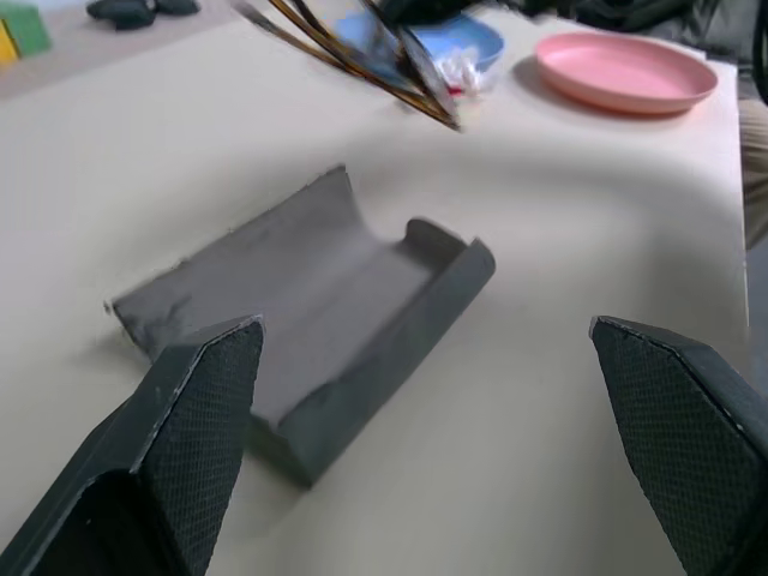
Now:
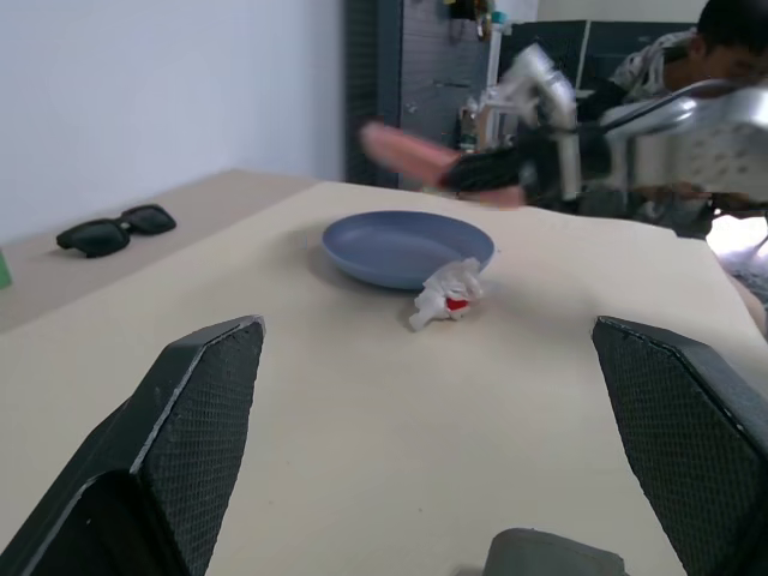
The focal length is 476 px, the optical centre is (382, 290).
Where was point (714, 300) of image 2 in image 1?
[710, 117]
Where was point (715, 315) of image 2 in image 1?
[704, 129]
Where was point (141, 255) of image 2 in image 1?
[163, 34]
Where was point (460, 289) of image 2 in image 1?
[457, 77]
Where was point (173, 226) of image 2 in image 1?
[197, 9]
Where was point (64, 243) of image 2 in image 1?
[94, 12]
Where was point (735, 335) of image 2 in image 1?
[713, 146]
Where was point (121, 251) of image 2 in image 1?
[146, 28]
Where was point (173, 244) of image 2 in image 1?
[196, 26]
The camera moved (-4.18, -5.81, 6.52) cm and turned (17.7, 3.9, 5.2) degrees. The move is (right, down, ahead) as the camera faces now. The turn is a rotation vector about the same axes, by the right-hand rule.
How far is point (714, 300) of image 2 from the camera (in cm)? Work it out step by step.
Match in image 1: (710, 117)
Lens distortion: small
Without the rotation = (710, 117) rotated by (-17.7, -3.9, -5.2) degrees = (636, 250)
Disparity in x = 636 - 714 = -78 px
Pixels from centre = 636 - 382 = 254 px
Depth = (focal length · move right - pixels from centre · move ahead) / disparity = (476 · (-4.18) - 254 · 6.52) / (-78) = (-1989.68 - 1656.08) / (-78) = -3645.76 / (-78) = 46.7 cm
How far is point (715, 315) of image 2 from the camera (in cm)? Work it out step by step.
Match in image 1: (704, 129)
Lens distortion: small
Without the rotation = (704, 129) rotated by (-17.7, -3.9, -5.2) degrees = (634, 261)
Disparity in x = 634 - 715 = -81 px
Pixels from centre = 634 - 382 = 252 px
Depth = (focal length · move right - pixels from centre · move ahead) / disparity = (476 · (-4.18) - 252 · 6.52) / (-81) = (-1989.68 - 1643.04) / (-81) = -3632.72 / (-81) = 44.8 cm
